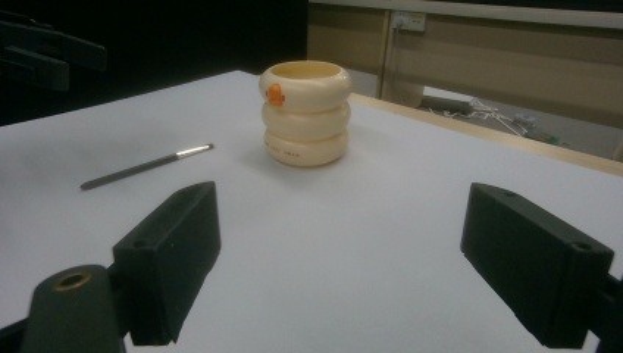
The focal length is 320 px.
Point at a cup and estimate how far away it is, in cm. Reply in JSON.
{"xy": [307, 112], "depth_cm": 32.8}
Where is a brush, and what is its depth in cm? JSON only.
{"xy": [146, 165], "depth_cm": 37.0}
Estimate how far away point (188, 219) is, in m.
0.077
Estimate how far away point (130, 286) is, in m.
0.064
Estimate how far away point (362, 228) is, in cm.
28.3
